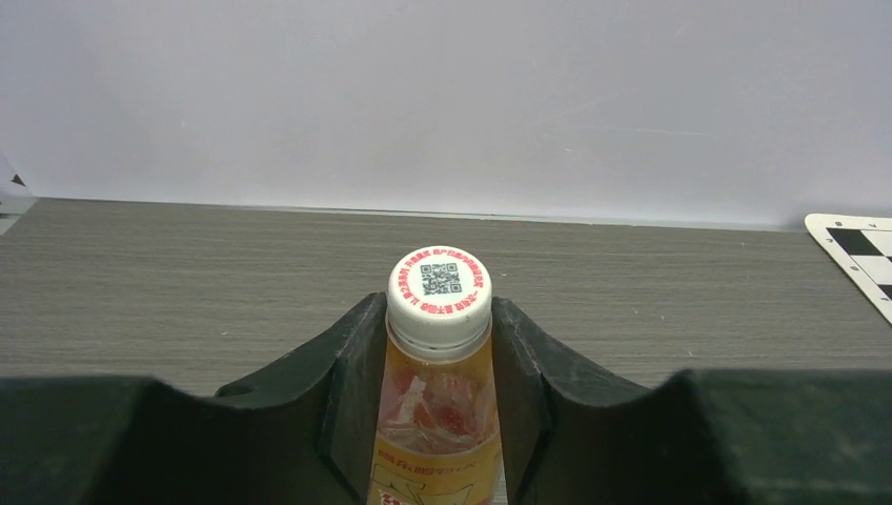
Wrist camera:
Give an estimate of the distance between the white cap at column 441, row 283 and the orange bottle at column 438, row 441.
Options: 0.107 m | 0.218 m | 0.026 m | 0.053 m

0.053 m

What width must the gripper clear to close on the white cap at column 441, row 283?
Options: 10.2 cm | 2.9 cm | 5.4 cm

2.9 cm

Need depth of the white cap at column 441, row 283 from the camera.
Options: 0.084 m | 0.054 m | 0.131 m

0.131 m

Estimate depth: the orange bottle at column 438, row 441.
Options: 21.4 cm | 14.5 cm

14.5 cm

